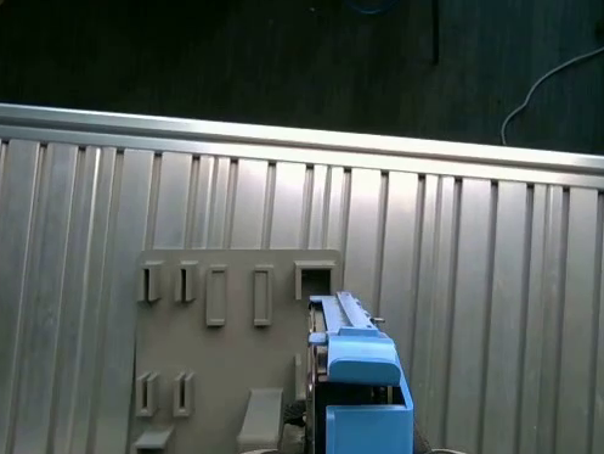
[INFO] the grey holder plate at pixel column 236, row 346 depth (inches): 19.2
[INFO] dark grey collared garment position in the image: can't see any dark grey collared garment
